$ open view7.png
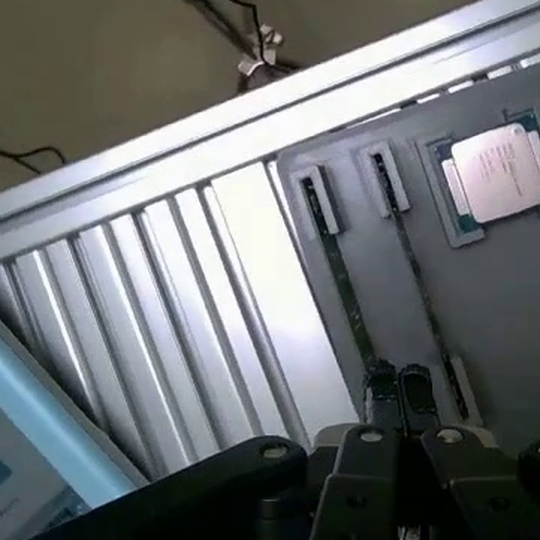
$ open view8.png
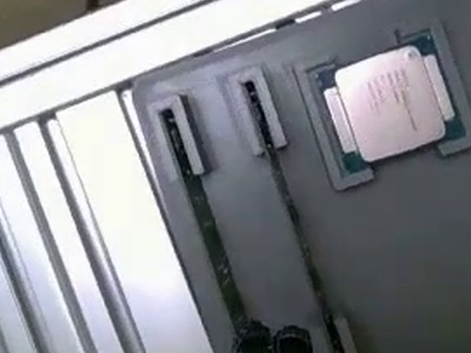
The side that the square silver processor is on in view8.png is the right.
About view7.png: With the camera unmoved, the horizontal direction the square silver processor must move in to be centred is left.
